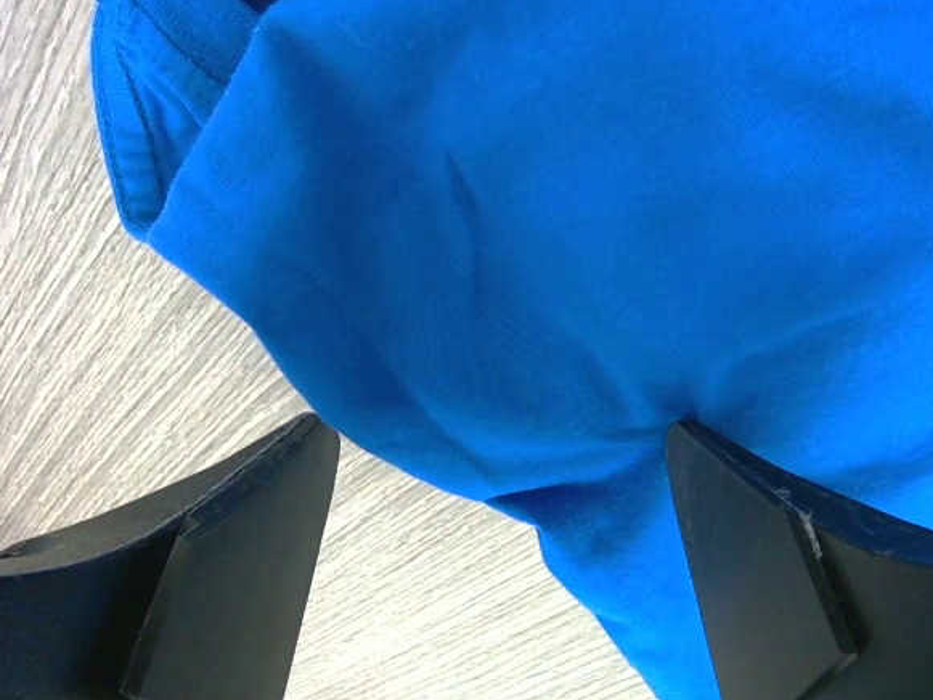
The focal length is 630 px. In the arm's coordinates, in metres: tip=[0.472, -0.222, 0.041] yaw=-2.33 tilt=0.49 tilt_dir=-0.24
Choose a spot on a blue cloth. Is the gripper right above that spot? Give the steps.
Blue cloth: pixel (533, 212)
Where the gripper would land: (501, 425)
Gap right in the image ≈ 0.006 m
Gap up in the image ≈ 0.050 m
Image right, in the arm's axes = (cos(yaw), sin(yaw)) = (cos(-2.33), sin(-2.33)) = (-0.688, -0.725)
Image up, in the arm's axes = (-sin(yaw), cos(yaw)) = (0.725, -0.688)
Move = gap right × image right + gap up × image up = 0.006 × (-0.688, -0.725) + 0.050 × (0.725, -0.688) = (0.032, -0.039) m
Goal = tip + move = (0.472, -0.222) + (0.032, -0.039) = (0.504, -0.261) m
Length of the move = √(0.032² + (-0.039)²) = 0.050 m
Lined up (within 0.02 m)? 0.050 ≥ 0.02, so no
